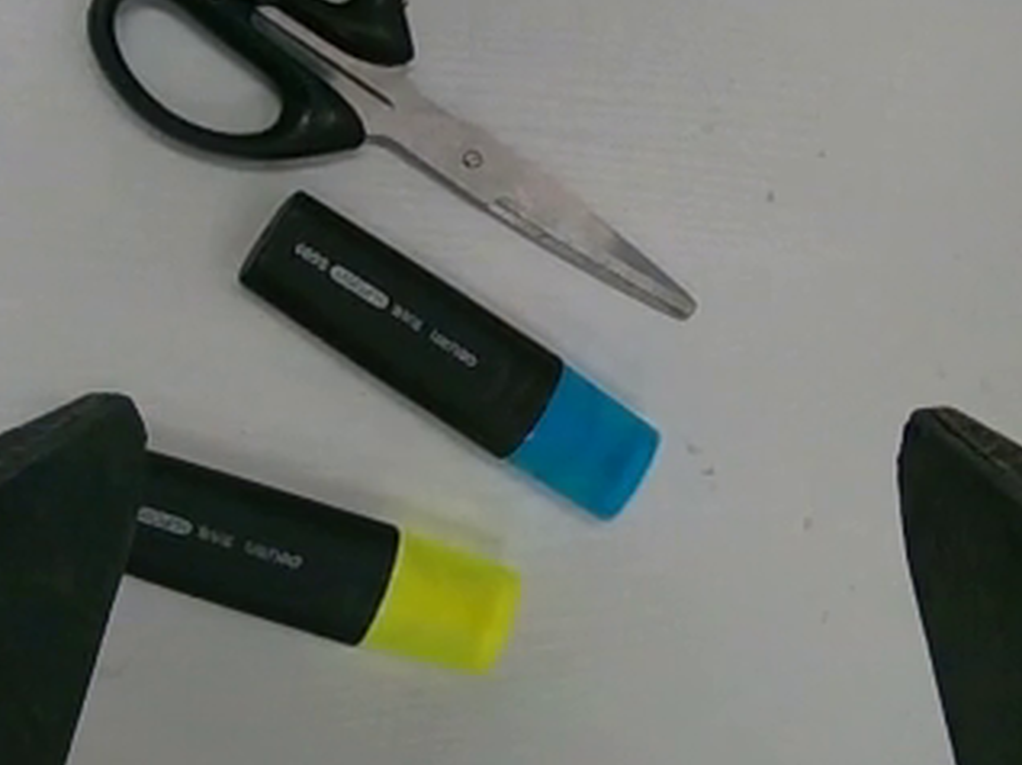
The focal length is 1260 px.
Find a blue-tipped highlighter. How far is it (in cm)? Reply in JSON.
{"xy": [396, 319], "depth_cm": 27.3}
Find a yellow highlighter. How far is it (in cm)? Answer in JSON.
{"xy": [310, 567], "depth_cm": 26.5}
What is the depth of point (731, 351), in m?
0.326
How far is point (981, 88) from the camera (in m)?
0.360
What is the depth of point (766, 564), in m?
0.334
